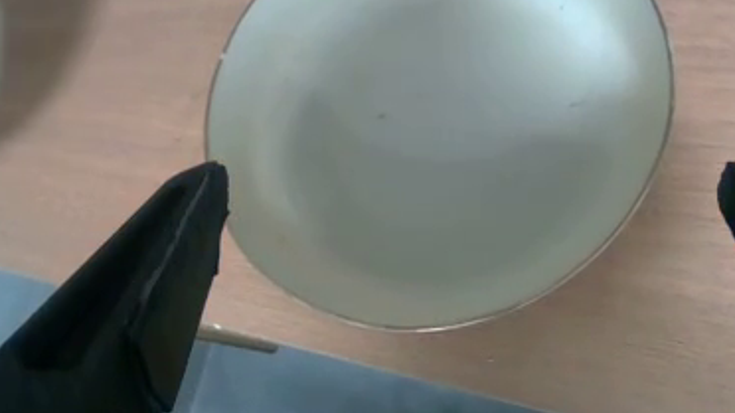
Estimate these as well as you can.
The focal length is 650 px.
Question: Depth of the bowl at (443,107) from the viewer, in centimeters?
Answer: I'd estimate 22.6 centimeters.

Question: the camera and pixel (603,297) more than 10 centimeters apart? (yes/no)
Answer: Yes.

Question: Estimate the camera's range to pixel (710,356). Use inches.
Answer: Somewhere near 6.8 inches.

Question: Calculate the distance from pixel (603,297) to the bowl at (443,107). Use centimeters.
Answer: I get 8.5 centimeters.

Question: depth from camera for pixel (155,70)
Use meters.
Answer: Estimated at 0.276 meters.

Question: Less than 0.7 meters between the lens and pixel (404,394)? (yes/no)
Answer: No.

